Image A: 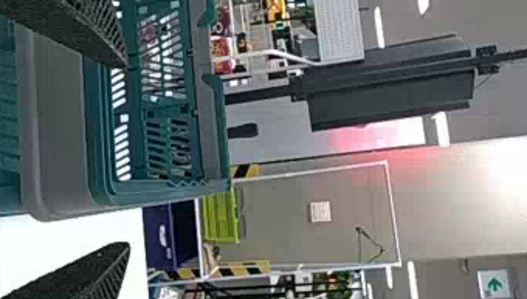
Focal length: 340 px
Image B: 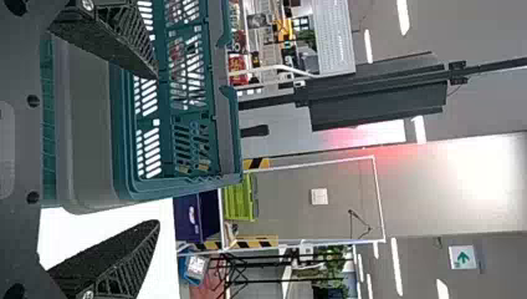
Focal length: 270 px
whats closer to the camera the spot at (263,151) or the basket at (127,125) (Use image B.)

the basket at (127,125)

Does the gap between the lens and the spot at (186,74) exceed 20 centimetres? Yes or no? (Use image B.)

yes

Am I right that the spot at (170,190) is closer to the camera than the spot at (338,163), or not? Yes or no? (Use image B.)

yes

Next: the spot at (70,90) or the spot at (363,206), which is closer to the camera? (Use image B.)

the spot at (70,90)

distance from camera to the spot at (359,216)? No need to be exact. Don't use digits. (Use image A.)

two hundred thirteen centimetres

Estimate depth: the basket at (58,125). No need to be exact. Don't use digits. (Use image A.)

twenty-two centimetres

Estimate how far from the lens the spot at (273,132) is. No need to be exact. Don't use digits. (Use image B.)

two hundred twenty-six centimetres

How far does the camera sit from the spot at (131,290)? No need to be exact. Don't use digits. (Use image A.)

sixty-four centimetres

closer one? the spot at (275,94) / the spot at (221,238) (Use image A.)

the spot at (275,94)

